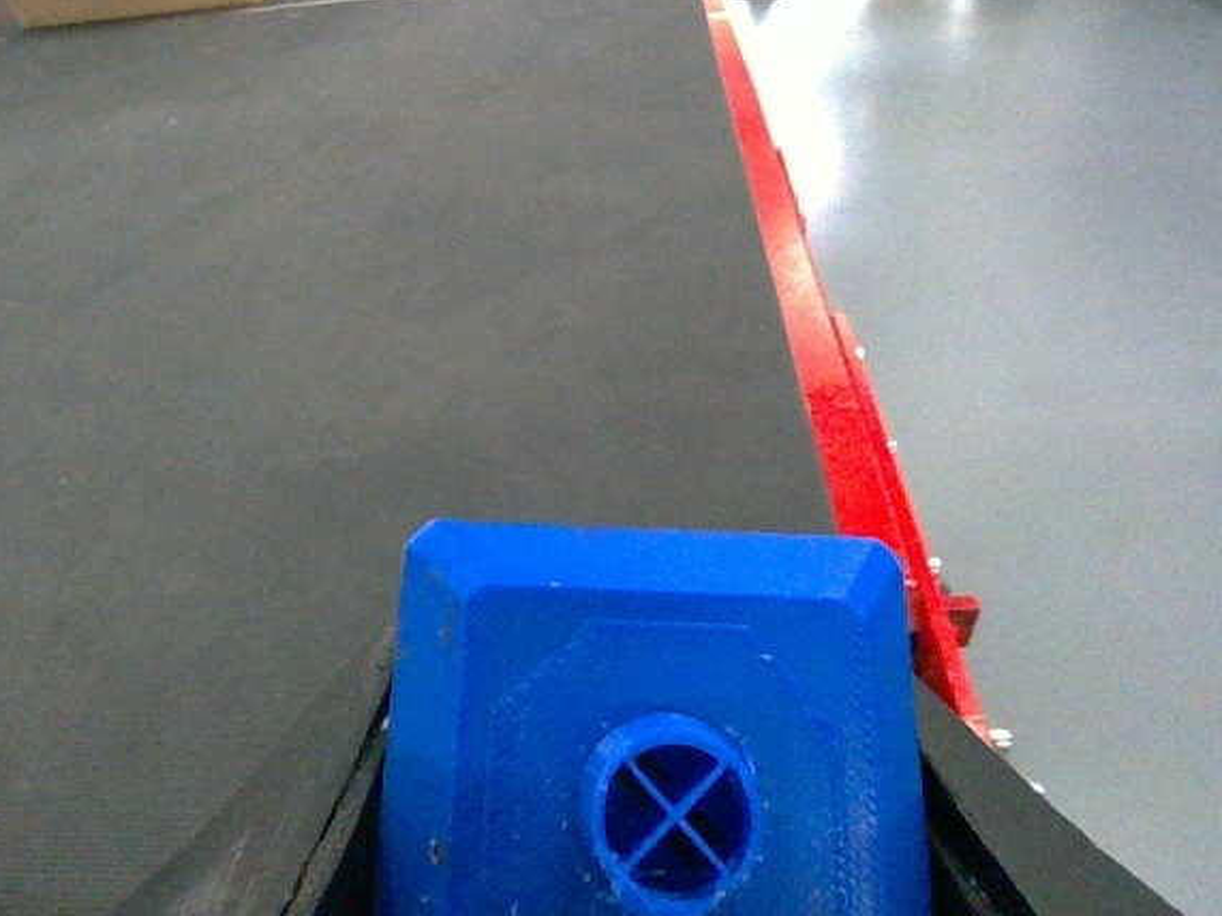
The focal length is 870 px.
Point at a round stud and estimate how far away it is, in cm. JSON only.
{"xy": [660, 735], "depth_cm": 6.5}
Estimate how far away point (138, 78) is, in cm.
117.6
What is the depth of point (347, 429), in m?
0.524
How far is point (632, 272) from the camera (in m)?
0.633
